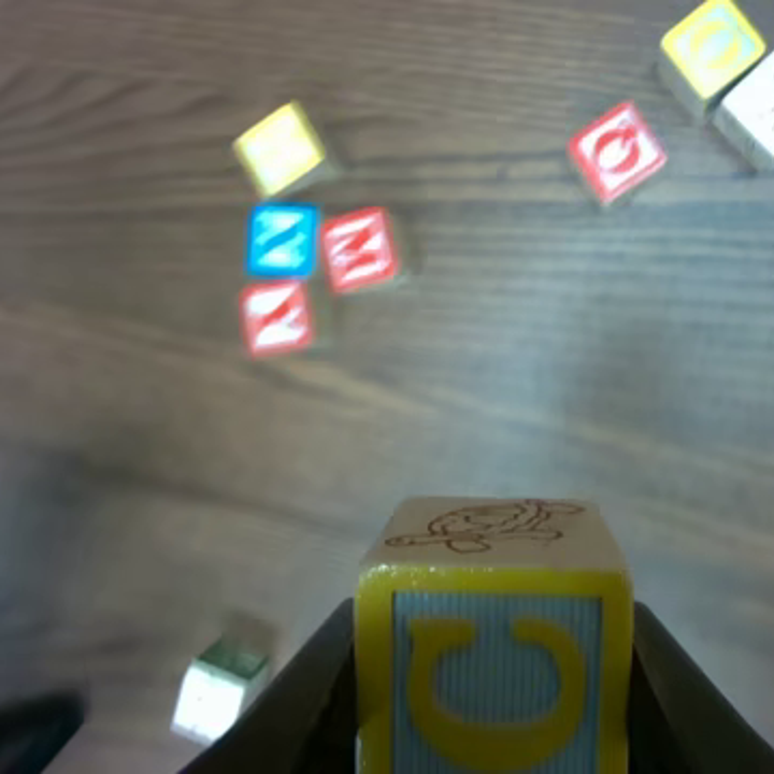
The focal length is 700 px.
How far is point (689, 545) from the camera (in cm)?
31.6
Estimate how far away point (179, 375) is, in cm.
35.7
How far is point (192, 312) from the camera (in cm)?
35.3
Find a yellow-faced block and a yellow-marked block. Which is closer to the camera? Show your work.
Yellow-faced block: at (493, 603), depth ≈ 7.5 cm
Yellow-marked block: at (278, 149), depth ≈ 30.6 cm
Compare the depths: 7.5 < 30.6
Answer: yellow-faced block
